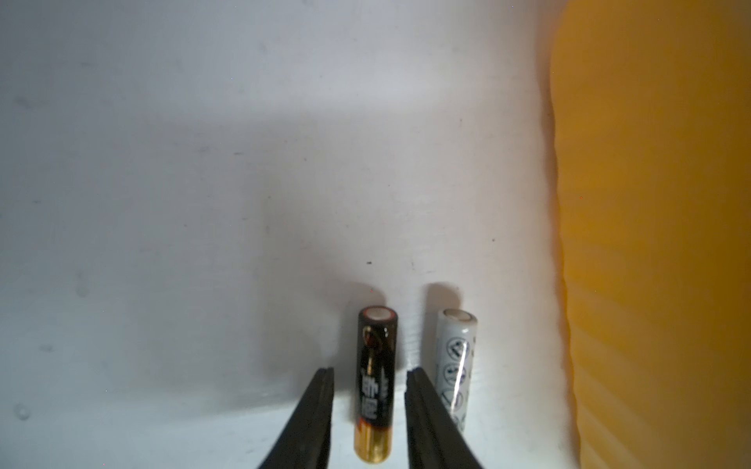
distance camera to the gold-black battery at (x=376, y=319): 8.8cm
distance camera to the white battery at (x=457, y=323): 9.1cm
required lateral move for the white battery at (x=457, y=323): right
